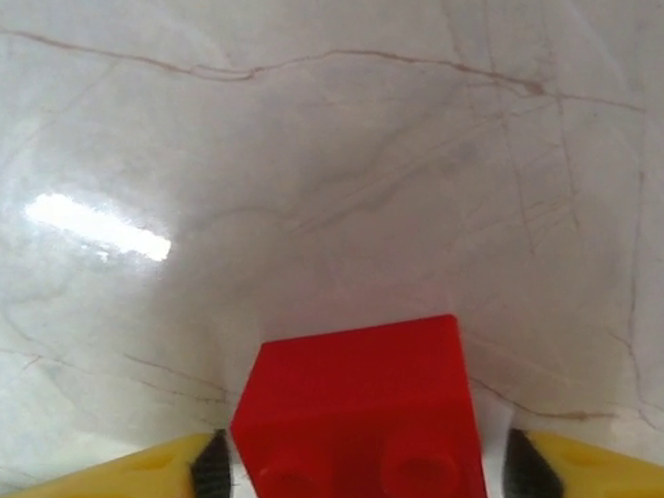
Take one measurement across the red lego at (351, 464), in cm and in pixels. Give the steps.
Actual span: about 3.0 cm
Opposite edges: (252, 479), (479, 445)
Span in pixels = sqrt((479 - 252)^2 + (479 - 445)^2) = 230 px
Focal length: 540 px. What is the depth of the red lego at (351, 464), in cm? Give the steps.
Depth = focal length * actual span / span in pixels = 540 * 3.0 / 230 = 7.0 cm
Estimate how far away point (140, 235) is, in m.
0.079
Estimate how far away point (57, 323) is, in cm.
8.7
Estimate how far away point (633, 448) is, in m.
0.090
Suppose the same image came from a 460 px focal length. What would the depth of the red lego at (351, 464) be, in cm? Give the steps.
Depth = focal length * actual span / span in pixels = 460 * 3.0 / 230 = 6.0 cm
